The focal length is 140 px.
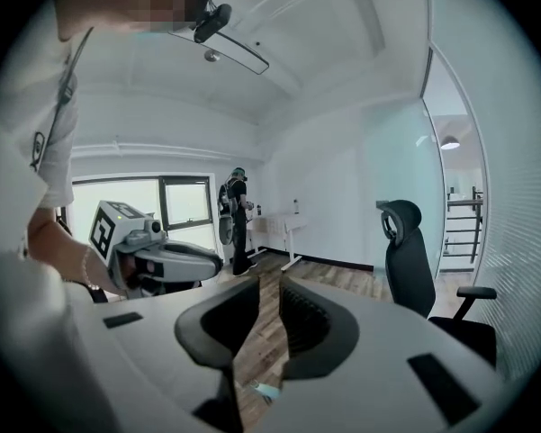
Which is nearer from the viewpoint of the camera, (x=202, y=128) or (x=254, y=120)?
(x=202, y=128)

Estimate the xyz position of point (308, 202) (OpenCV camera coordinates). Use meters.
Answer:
(0.652, -0.232, 2.276)

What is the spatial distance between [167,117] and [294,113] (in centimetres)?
224.8

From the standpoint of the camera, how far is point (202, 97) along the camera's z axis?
1.94m

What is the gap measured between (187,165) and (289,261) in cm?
254.6

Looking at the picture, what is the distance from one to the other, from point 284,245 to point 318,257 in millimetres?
724

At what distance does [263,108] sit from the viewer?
102.57 inches

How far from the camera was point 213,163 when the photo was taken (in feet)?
7.84

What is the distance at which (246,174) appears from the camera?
283.6cm

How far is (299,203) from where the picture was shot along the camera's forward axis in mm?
2398

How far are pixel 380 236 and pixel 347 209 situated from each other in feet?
1.97

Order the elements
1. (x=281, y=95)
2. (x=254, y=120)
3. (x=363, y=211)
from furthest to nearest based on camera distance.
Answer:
(x=254, y=120) > (x=281, y=95) > (x=363, y=211)

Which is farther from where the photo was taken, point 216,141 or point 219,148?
point 216,141

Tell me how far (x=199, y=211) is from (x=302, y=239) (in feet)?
6.81

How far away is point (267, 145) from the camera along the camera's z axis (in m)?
2.72

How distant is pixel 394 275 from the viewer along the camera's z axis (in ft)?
0.98

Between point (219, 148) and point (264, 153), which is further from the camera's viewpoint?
point (264, 153)

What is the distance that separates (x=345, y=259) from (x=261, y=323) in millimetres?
1574

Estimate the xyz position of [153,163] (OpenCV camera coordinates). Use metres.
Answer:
(-1.822, -0.809, 1.647)

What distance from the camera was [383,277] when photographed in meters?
1.46

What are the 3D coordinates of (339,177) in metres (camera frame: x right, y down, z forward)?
(1.032, -0.575, 1.840)

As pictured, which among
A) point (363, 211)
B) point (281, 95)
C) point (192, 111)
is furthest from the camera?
point (281, 95)

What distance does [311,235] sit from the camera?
7.636 ft
